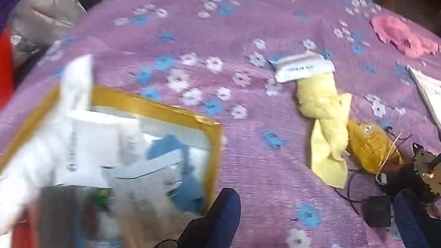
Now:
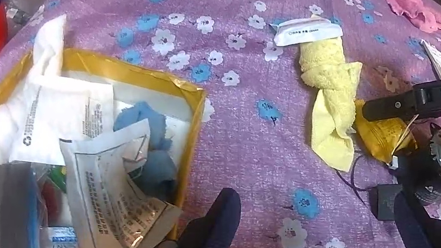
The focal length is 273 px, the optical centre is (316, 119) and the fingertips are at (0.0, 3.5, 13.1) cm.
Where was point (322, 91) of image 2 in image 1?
[318, 121]
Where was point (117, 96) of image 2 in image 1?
[142, 128]
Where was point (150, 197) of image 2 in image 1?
[185, 212]
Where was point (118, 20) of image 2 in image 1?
[136, 60]
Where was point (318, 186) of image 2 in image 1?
[319, 202]
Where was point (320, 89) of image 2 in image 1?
[317, 119]
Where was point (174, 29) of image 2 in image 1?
[187, 68]
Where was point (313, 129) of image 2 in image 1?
[312, 153]
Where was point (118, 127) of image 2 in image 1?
[152, 156]
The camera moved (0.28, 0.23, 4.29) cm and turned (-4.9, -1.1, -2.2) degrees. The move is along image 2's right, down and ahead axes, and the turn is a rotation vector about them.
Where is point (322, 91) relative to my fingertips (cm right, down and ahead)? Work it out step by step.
Match in image 1: (318, 121)
Lens distortion: small
With the camera's turn undone = (318, 121) rotated by (4.9, 1.1, 2.2) degrees = (324, 98)
Parallax in y = 98 - 91 = 7 px, too small to triangulate
Depth by eye ≈ 26.4 cm
Right of the camera = (x - centre x) × depth / focal length = (322 - 316) × 26.4 / 273 = 0.6 cm
Down from the camera = (y - centre y) × depth / focal length = (91 - 119) × 26.4 / 273 = -2.7 cm
Offset = (right, down, depth) - fingertips = (0.6, -2.7, 26.4) - (0.0, 3.5, 13.1) = (0.6, -6.2, 13.3) cm
Would closing now pinch that exact spot? no
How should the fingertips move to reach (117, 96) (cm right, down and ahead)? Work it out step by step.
Match in image 1: (142, 128)
Lens distortion: too large to triangulate
Depth by eye ≈ 17.0 cm
Right of the camera ≈ -15.5 cm
Down from the camera ≈ -1.8 cm
Offset = (right, down, depth) - fingertips = (-15.5, -1.8, 17.0) - (0.0, 3.5, 13.1) = (-15.5, -5.3, 3.9) cm
Would closing now pinch that exact spot? no
